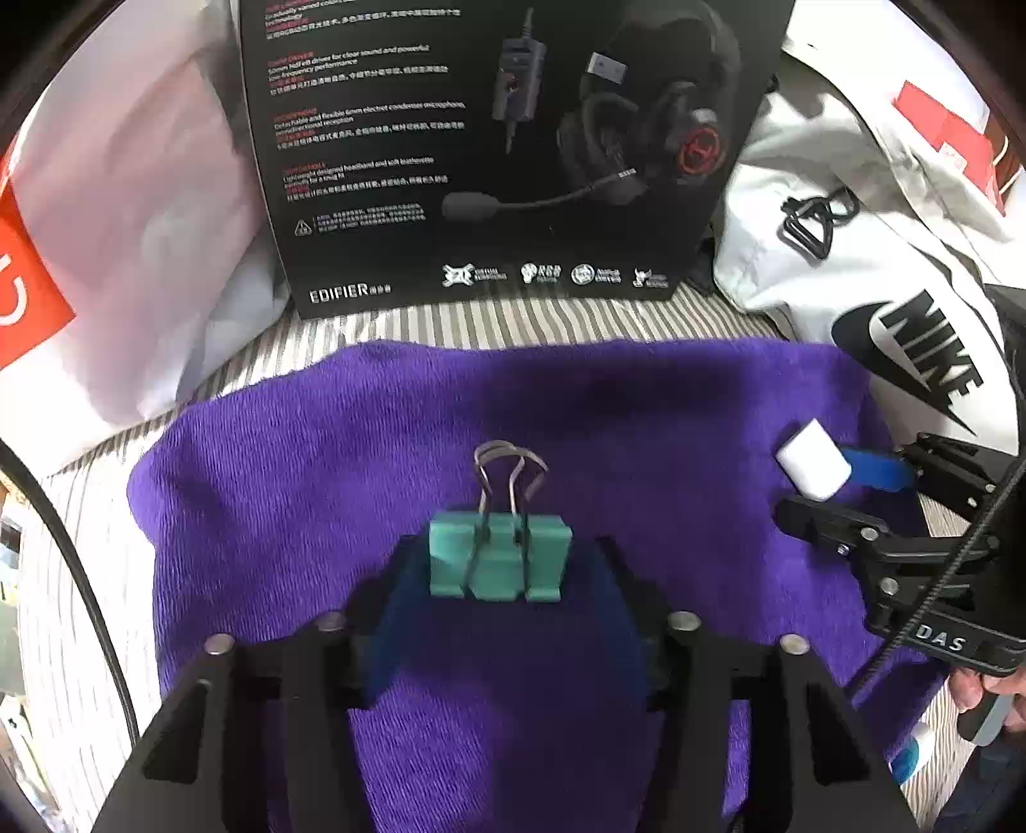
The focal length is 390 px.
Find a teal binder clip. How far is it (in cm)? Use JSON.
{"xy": [493, 556], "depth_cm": 11.1}
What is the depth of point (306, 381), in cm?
11.4
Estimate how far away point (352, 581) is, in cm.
11.5
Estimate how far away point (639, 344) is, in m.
0.138
